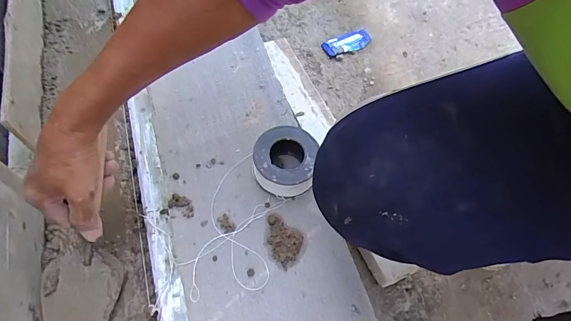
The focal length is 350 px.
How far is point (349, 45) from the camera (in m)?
0.716
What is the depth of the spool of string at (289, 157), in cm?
45.1
